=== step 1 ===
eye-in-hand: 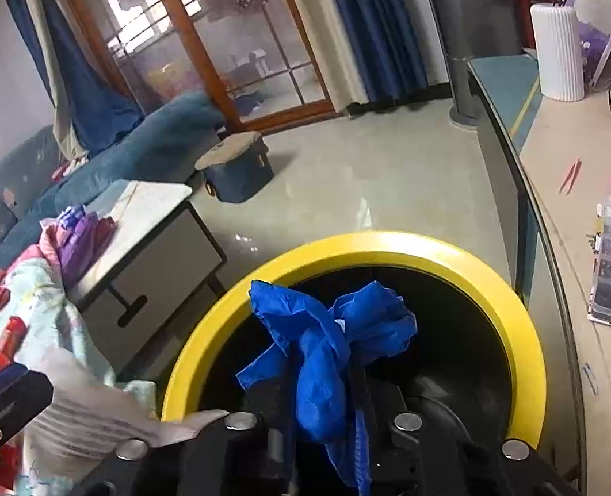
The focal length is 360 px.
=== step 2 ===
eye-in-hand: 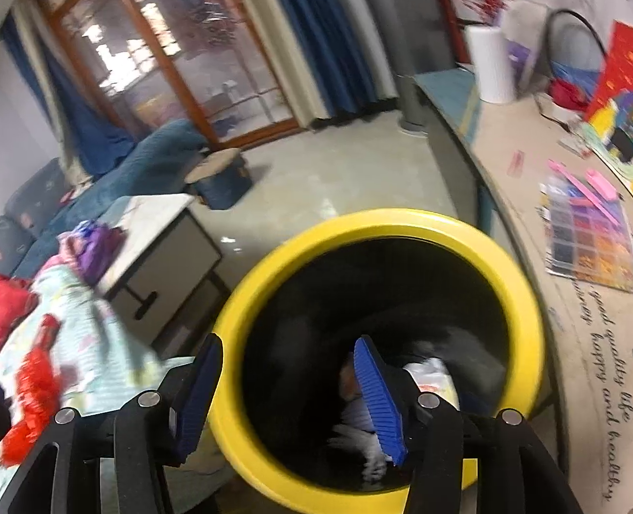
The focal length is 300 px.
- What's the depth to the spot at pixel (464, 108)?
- 59 centimeters
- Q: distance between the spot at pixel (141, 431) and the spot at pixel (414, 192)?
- 122 centimeters
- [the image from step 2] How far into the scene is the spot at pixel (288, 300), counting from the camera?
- 31 centimeters
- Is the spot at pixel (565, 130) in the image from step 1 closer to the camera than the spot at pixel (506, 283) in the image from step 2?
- no
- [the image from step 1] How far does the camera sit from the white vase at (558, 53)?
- 46 centimeters
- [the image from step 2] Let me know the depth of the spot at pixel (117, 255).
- 72 centimeters
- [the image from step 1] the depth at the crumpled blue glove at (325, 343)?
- 10 centimeters
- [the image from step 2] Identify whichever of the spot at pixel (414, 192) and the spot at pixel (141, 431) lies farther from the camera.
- the spot at pixel (414, 192)
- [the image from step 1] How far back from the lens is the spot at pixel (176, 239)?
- 88 centimeters
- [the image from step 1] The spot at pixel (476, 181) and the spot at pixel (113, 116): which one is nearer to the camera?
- the spot at pixel (476, 181)
